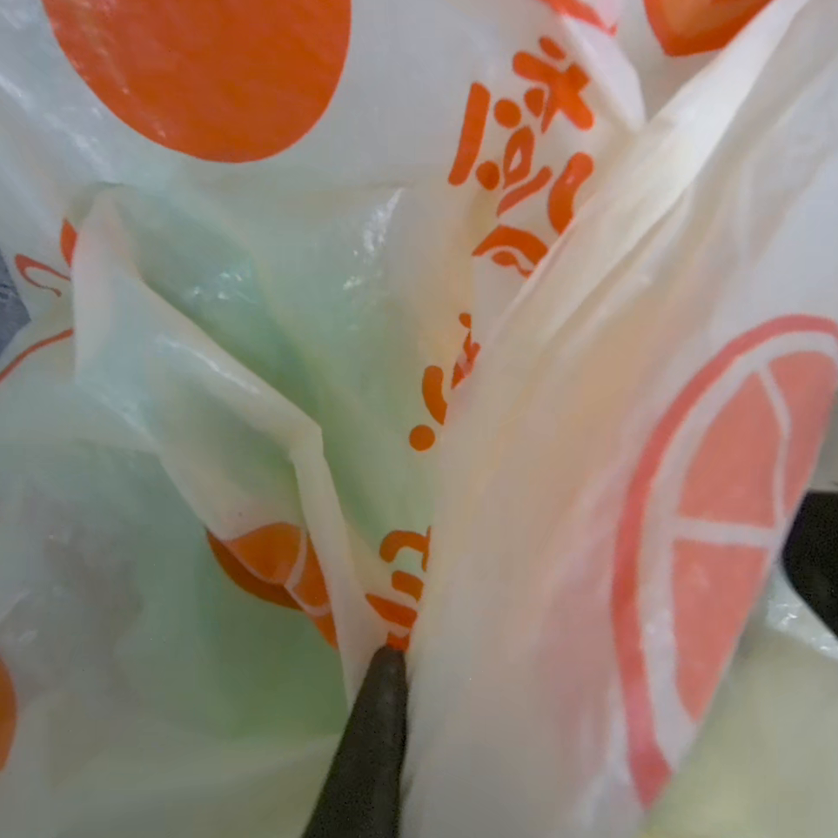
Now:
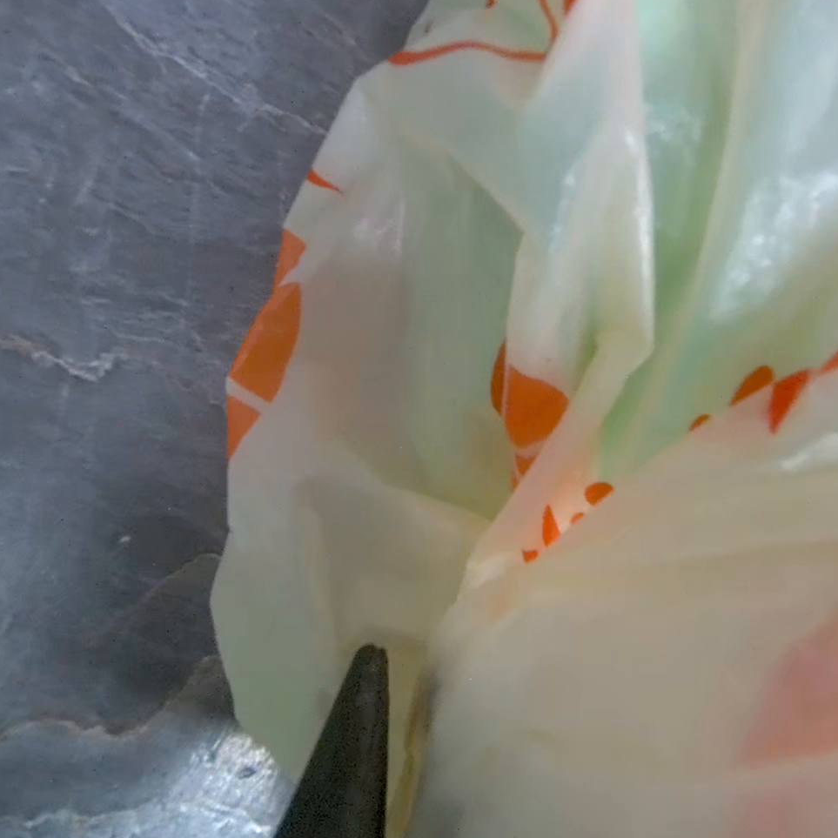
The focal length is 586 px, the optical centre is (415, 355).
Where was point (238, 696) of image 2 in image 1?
out of view
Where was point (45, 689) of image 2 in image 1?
out of view
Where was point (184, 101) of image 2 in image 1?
out of view
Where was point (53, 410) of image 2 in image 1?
out of view
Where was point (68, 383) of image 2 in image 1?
out of view
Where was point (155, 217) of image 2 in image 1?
out of view
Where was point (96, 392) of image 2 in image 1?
out of view
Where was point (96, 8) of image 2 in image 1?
out of view
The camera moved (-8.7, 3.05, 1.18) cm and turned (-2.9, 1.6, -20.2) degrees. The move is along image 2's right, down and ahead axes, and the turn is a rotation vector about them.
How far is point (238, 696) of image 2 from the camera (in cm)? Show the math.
Match in image 1: out of view, so can't triangulate
Depth by eye ≈ 11.0 cm
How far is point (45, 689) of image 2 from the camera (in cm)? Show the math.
Match in image 1: out of view, so can't triangulate
Depth by eye ≈ 10.1 cm
